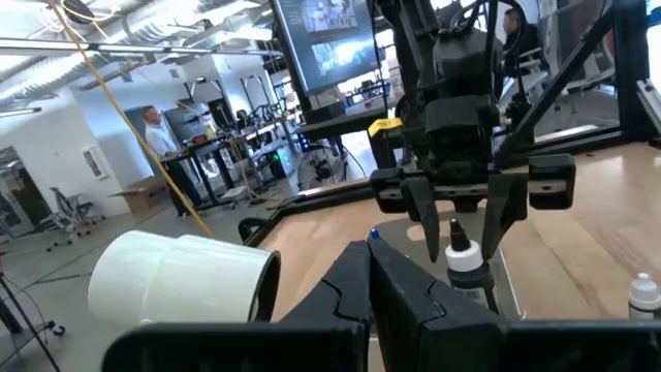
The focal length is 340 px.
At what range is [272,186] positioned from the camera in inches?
190.54

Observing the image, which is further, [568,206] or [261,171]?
[261,171]

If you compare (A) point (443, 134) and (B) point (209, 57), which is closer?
(A) point (443, 134)

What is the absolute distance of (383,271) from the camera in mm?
83

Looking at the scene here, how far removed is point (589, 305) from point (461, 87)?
23.5cm

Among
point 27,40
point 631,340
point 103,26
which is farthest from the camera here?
point 103,26

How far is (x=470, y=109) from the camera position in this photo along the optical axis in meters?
0.292

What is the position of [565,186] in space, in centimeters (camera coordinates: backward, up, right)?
(-27.3, 0.3, 19.2)

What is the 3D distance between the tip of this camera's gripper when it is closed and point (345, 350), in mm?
74

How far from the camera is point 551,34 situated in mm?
2964

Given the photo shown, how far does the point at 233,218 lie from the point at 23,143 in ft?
13.623

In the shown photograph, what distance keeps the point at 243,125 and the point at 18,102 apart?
363.0 centimetres

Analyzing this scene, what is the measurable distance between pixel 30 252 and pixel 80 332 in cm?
387.6

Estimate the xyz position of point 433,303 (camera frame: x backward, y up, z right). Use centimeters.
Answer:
(-6.5, -2.2, 1.9)

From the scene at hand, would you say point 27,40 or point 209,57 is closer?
point 27,40

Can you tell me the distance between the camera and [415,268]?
8.2 cm

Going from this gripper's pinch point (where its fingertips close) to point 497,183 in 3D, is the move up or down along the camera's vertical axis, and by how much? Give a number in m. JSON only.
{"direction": "up", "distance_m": 0.025}

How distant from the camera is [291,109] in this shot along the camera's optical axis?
5116mm

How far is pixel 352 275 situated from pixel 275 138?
5.189 metres

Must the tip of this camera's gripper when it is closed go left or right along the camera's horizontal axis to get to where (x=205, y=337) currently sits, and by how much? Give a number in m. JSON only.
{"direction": "left", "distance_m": 0.024}

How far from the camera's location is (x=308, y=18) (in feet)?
4.311

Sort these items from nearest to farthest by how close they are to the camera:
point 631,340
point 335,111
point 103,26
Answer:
1. point 631,340
2. point 335,111
3. point 103,26

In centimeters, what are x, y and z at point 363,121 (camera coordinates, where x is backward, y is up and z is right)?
(-119.5, 24.4, 10.7)

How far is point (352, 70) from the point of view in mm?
1575

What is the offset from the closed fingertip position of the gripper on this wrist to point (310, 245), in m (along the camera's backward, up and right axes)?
(-0.513, -0.084, -0.052)

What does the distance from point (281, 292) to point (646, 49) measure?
2.308ft

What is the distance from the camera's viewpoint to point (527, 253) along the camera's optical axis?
1.313ft
